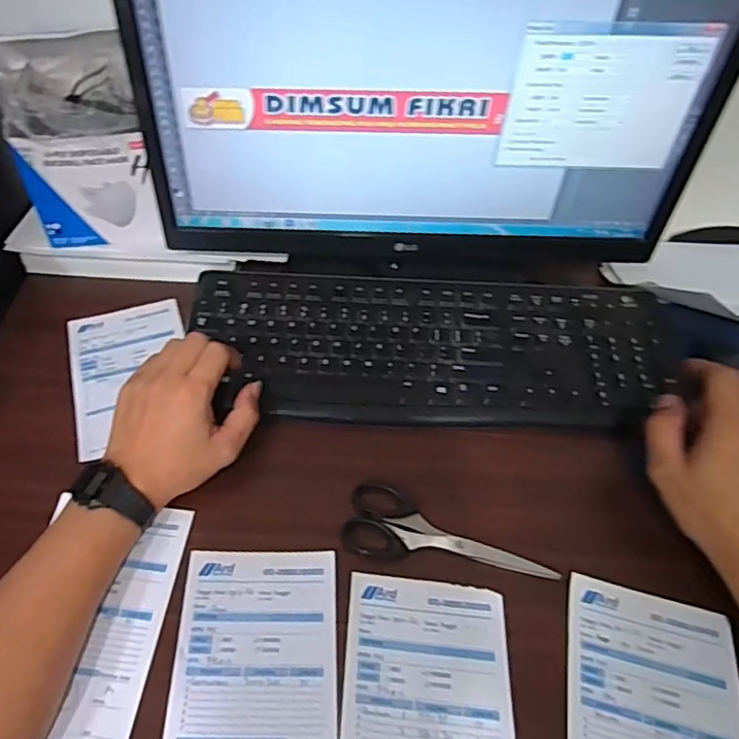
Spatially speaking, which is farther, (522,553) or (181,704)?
(522,553)

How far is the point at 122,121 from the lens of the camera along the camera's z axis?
46.3 cm

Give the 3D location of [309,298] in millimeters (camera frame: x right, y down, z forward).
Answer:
(-60, -70, 563)

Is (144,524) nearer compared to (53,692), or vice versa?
(53,692)

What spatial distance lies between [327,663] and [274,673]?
35mm

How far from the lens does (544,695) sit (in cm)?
40.3

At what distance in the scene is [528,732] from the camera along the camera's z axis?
1.280ft

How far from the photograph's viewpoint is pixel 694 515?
438mm

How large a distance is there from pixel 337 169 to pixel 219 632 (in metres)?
0.37

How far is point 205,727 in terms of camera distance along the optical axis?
37.3cm

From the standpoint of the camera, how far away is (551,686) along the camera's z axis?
406mm

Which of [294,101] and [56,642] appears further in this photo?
[294,101]

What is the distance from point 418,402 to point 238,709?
0.858 feet

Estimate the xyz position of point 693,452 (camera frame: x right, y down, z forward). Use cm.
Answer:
(22.3, 5.6, 44.3)

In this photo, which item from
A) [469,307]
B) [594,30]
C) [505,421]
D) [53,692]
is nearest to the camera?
[53,692]

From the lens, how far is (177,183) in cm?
48.2

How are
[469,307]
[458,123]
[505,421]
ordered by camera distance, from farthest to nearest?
[469,307]
[505,421]
[458,123]

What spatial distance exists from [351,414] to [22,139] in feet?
1.21

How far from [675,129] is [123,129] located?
43.4 centimetres

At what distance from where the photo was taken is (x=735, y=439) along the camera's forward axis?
1.404 ft

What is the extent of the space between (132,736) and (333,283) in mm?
390

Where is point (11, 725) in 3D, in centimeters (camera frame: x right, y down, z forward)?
(-20.2, 19.8, 32.8)

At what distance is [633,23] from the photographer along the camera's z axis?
15.96 inches
